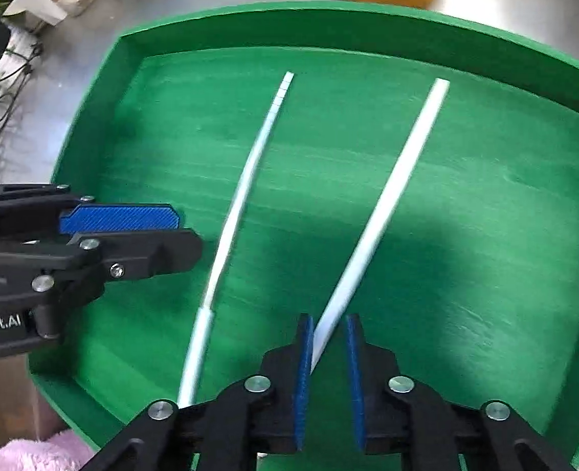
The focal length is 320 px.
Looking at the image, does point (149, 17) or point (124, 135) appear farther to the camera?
point (149, 17)

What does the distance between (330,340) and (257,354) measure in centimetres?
3.6

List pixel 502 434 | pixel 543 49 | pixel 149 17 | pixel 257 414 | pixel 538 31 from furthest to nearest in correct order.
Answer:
pixel 149 17
pixel 538 31
pixel 543 49
pixel 257 414
pixel 502 434

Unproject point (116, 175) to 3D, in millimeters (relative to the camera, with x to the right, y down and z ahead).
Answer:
(-118, -41, 188)

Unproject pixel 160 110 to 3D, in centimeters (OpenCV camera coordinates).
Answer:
(-8.7, -8.2, 18.5)

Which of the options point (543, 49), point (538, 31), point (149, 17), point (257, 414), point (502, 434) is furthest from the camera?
point (149, 17)

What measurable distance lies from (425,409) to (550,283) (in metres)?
0.099

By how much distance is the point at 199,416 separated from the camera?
0.067 m

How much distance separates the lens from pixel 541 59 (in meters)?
0.092

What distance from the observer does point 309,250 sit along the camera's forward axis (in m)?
0.140

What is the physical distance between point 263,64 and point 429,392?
0.178 m

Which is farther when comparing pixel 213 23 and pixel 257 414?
pixel 213 23

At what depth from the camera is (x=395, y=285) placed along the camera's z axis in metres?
0.126

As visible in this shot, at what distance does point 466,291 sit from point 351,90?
0.110 metres

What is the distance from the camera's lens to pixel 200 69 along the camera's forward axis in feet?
0.589

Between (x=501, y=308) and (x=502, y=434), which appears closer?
(x=502, y=434)

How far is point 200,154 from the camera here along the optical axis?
0.547 feet

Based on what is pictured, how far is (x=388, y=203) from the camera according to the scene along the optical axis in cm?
13.1

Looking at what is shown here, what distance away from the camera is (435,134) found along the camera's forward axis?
129 millimetres

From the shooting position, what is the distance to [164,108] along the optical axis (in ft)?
0.601

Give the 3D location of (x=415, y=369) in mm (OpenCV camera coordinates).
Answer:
(52, 57, 118)

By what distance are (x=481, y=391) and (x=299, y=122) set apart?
0.154 meters

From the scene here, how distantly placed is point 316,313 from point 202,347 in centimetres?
6.2
